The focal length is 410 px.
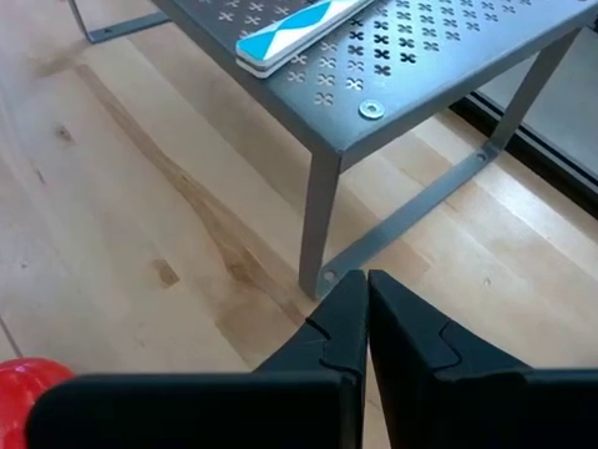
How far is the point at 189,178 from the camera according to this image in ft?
0.980

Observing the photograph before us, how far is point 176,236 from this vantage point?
0.893 ft

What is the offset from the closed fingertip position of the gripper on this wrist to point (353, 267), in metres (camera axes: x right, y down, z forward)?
(0.015, 0.010, 0.157)

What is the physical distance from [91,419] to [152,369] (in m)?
0.208

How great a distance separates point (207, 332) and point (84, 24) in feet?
1.047

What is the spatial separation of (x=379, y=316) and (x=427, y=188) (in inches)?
9.39

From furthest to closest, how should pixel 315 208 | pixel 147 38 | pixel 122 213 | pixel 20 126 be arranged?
pixel 147 38, pixel 20 126, pixel 122 213, pixel 315 208

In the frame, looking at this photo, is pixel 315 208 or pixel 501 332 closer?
pixel 315 208

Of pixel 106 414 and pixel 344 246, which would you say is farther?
pixel 344 246

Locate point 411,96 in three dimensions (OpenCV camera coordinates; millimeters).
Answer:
(45, -50, 156)

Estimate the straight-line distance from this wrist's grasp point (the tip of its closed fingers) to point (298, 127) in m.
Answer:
0.072

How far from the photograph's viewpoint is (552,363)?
0.776ft

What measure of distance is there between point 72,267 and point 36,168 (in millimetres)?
87

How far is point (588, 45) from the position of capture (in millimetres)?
1999

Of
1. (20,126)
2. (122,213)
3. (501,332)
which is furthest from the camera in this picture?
(20,126)

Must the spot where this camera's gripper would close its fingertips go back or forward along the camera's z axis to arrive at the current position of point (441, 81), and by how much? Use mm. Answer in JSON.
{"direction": "forward", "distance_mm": 55}

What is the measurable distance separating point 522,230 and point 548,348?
3.53 inches

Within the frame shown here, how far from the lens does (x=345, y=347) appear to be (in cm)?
6.5

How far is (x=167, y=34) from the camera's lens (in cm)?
38.9

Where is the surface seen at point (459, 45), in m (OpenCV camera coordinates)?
(0.073, -0.082, 0.178)

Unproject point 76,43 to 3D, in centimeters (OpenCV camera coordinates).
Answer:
(-19.5, -16.0, 37.3)

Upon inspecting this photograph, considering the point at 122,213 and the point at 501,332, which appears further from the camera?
the point at 122,213

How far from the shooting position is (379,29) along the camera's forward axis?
7.05 inches

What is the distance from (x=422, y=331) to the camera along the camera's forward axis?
2.73 inches

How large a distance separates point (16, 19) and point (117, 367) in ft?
1.121

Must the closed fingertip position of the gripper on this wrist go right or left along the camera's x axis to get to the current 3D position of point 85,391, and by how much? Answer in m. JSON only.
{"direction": "left", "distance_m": 0.039}

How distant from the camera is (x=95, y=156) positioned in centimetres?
30.5
